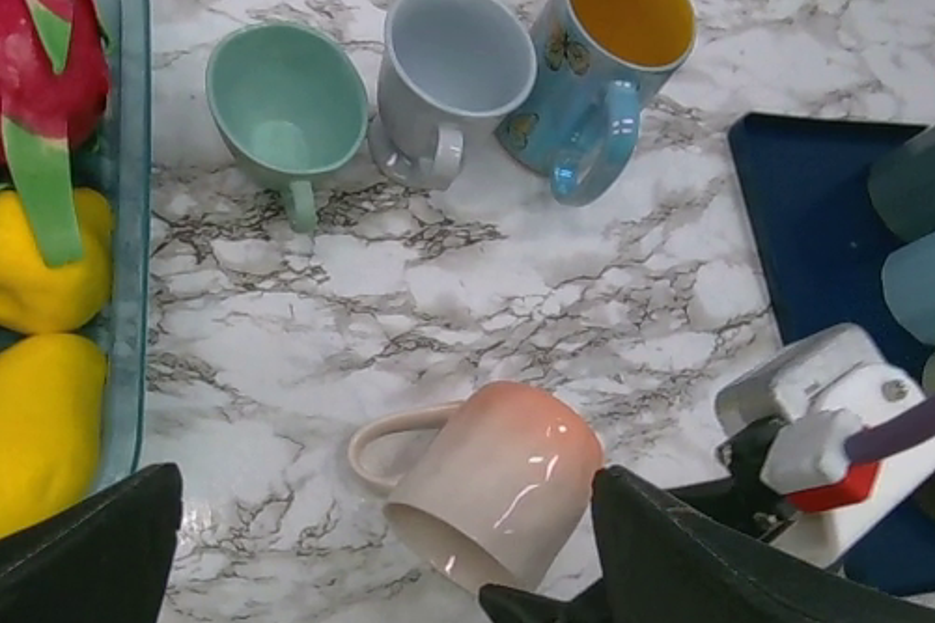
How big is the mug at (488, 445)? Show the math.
Real size ~ 11.0 cm
Endpoints: (417, 552), (528, 386)
Apparent size = sqrt((528 - 417)**2 + (552 - 386)**2) = 200 px
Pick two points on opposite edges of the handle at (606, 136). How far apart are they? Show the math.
Real size ~ 7.9 cm
Endpoints: (562, 202), (637, 90)
Apparent size = sqrt((637 - 562)**2 + (202 - 90)**2) = 135 px
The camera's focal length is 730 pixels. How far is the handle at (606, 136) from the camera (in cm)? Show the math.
Depth = focal length * real size / apparent size = 730 * 7.9 / 135 = 42.7 cm
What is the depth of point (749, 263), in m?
0.528
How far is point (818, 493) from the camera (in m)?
0.168
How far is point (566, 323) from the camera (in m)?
0.474
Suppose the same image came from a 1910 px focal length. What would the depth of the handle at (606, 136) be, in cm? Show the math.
Depth = focal length * real size / apparent size = 1910 * 7.9 / 135 = 111.8 cm
